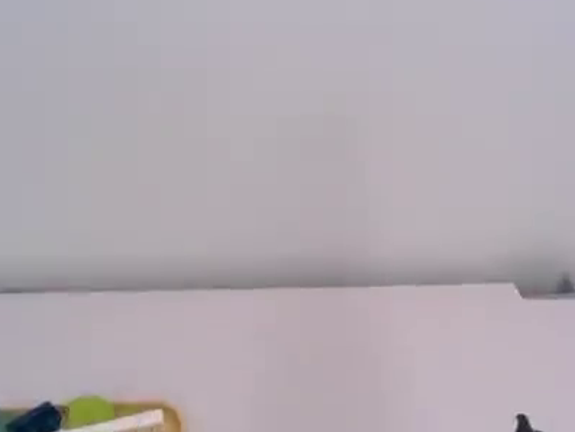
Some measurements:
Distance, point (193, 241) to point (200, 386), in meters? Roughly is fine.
0.17 meters

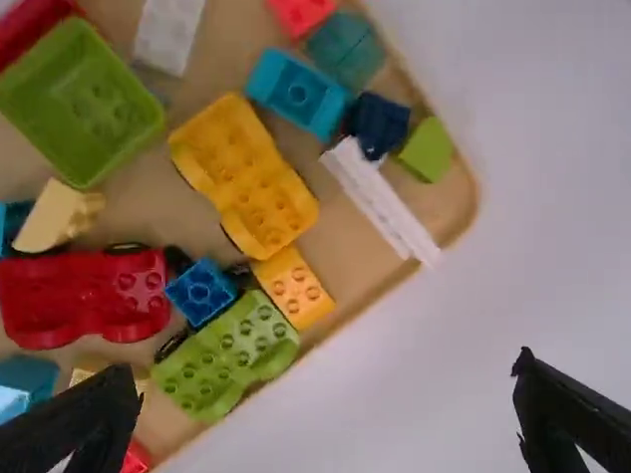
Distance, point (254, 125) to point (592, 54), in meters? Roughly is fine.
0.27 meters

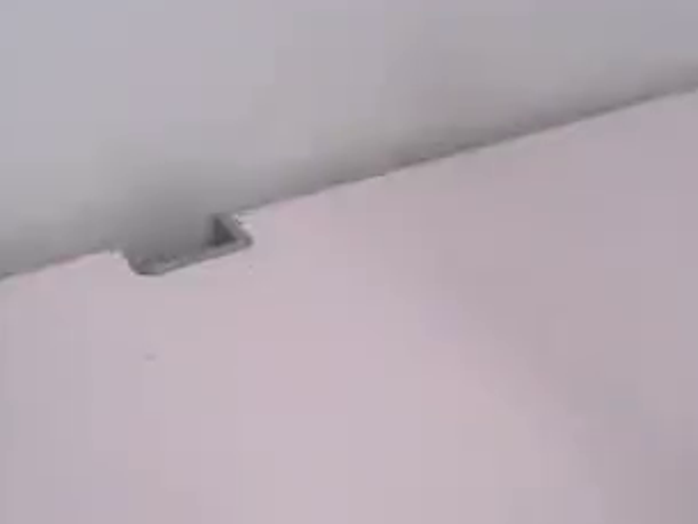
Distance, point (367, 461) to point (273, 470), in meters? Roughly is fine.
0.04 meters

